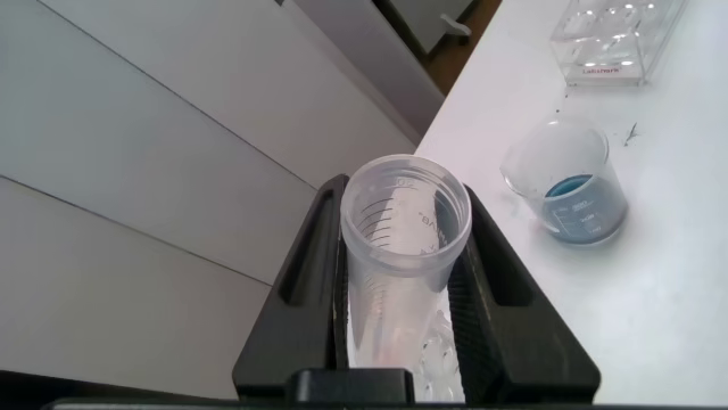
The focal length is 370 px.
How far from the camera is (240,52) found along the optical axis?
954 mm

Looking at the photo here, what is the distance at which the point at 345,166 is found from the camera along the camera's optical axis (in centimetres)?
129.5

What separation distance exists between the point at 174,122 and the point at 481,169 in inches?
36.20

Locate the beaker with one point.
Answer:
(569, 185)

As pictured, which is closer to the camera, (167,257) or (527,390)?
(527,390)

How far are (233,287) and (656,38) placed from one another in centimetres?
126.6

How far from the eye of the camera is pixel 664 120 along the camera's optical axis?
35.1 centimetres

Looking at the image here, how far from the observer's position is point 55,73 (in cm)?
88.3

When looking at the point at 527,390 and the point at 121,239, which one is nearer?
the point at 527,390

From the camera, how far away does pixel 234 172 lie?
1189 millimetres

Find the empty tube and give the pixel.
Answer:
(398, 262)

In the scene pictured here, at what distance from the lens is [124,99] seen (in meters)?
0.97

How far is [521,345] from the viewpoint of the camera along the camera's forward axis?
7.0 cm

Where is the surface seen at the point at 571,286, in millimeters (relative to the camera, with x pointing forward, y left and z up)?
(338, -197, -76)

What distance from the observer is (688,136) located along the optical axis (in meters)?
0.33

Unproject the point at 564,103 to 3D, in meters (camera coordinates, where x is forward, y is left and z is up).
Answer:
(0.431, -0.244, 0.119)

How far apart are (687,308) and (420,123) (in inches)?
49.49

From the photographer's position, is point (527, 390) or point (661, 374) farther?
point (661, 374)

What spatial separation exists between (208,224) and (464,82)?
944mm
